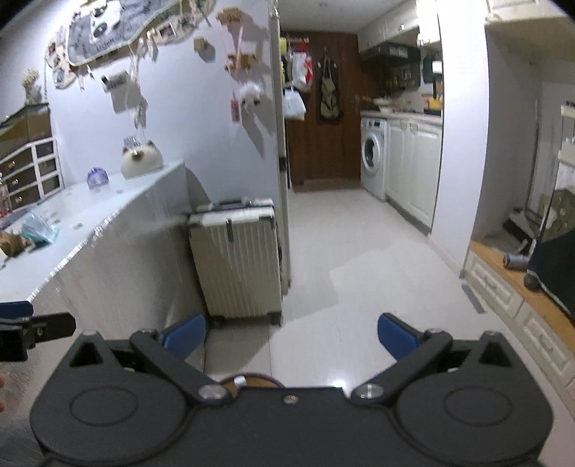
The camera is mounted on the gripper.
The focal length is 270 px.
For the cream ribbed suitcase located at x=237, y=262 and the spot at pixel x=161, y=187, how much farther from the camera is the first, in millimetres?
Approx. 283 mm.
Give the depth of the white-covered table located at x=119, y=204 relative to the camera. I need it in millimetres.
Approx. 550 mm.
Is the gap between the camera and the washing machine located at x=373, y=158 smaller than 2000 mm? (yes/no)
No.
Determine whether the spot at pixel x=186, y=435 is positioned at a distance of less than 20 mm from the camera. (yes/no)
No.
Work out how far the low wooden-topped cabinet located at x=503, y=272 is from the camera's viewpoint. I need it in millimetres.
Approx. 1043 mm.
